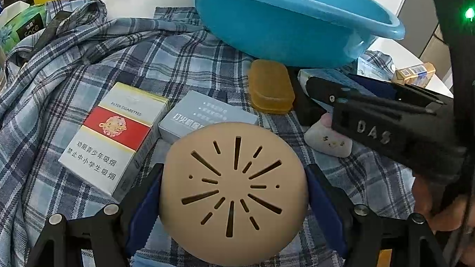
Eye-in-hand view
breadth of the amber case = 4.4 centimetres
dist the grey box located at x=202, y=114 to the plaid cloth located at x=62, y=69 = 15.2 centimetres
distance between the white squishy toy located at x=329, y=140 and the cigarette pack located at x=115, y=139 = 16.8 centimetres
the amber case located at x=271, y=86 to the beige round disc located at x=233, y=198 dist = 12.7 centimetres
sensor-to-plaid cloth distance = 15.8 centimetres
